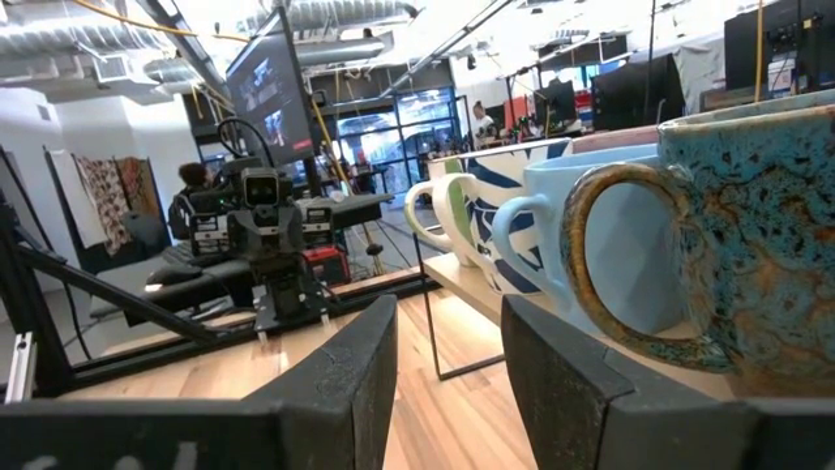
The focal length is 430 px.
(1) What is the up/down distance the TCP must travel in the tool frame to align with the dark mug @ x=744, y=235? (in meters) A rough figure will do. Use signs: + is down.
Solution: -0.01
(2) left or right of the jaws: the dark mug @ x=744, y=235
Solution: right
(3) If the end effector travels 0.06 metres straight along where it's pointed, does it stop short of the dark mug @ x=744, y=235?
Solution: no
